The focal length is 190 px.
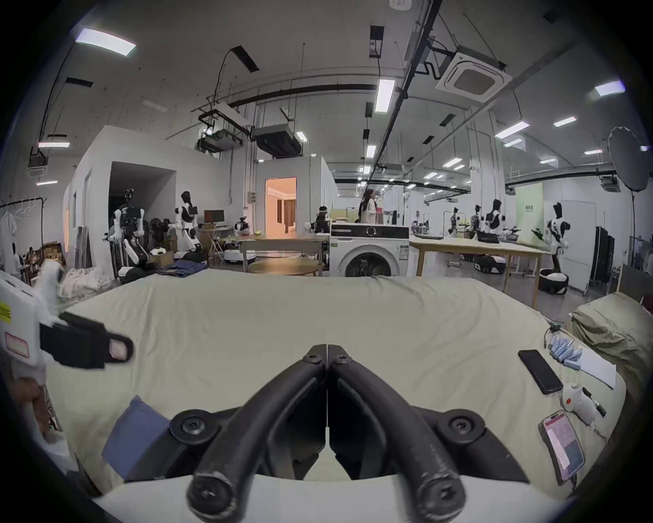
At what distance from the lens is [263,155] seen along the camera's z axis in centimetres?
625.5

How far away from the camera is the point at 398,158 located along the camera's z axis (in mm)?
7959

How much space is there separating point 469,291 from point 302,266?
145.3 cm

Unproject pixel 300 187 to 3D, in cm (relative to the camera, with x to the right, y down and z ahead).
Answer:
(-85.1, -245.9, 612.0)

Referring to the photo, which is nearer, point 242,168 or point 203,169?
point 203,169

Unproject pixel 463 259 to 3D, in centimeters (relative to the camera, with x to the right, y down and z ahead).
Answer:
(366.0, -6.2, 435.2)

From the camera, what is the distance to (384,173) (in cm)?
777.3

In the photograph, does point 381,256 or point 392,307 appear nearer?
point 392,307

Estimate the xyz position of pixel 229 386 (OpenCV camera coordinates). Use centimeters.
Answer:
(-17.6, 22.8, 27.6)

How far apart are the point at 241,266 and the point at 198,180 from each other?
10.582 ft

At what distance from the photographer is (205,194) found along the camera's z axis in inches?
189.38

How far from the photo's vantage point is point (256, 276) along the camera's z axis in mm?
1008

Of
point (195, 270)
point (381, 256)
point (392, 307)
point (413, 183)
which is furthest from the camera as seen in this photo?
point (413, 183)

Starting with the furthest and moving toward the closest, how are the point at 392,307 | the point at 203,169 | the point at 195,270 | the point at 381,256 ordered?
the point at 203,169 → the point at 381,256 → the point at 195,270 → the point at 392,307

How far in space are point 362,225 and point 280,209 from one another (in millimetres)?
6298

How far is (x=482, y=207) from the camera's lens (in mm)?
4634

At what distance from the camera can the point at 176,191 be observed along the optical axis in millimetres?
3739

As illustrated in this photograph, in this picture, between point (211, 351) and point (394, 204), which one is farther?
point (394, 204)

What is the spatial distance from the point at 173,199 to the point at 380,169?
25.668ft

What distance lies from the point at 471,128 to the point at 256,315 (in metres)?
7.975

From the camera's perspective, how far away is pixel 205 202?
15.818 feet

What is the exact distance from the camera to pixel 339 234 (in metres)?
1.364

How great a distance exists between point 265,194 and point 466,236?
7.008m
